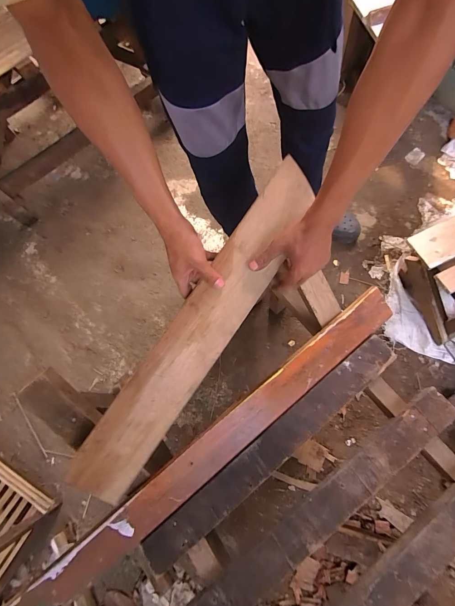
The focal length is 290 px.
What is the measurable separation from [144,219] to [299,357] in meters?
0.91

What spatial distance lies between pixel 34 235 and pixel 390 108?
138.9cm

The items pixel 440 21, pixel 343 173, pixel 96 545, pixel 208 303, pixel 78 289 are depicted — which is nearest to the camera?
pixel 440 21

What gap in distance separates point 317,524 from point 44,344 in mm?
1021

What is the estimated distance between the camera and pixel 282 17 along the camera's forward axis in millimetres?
433

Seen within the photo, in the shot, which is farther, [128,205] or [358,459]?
[128,205]

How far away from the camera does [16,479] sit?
2.981 feet

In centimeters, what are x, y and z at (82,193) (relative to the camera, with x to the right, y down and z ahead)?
(-63.3, -48.8, 128.9)

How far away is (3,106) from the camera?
0.95m

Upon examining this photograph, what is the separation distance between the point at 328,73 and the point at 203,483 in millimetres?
816

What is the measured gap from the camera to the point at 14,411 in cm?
103.1

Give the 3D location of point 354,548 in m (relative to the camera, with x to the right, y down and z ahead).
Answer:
(0.328, 0.627, 0.790)

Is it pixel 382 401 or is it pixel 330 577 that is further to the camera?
pixel 330 577

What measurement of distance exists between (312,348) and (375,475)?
0.845 ft

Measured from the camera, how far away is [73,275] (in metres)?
1.19

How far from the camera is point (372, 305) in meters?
0.64

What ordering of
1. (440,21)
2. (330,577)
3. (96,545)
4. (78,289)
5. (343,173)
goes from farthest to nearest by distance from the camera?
(78,289) > (330,577) > (96,545) > (343,173) > (440,21)

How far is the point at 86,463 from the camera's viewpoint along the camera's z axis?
0.49 metres

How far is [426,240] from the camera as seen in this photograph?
2.547 feet

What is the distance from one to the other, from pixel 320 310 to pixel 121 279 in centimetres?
81.0

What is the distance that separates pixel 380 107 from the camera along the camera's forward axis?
0.30 meters

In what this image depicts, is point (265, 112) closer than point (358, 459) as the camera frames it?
No

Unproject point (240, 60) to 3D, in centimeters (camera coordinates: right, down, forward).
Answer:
(2.5, -43.6, 49.6)
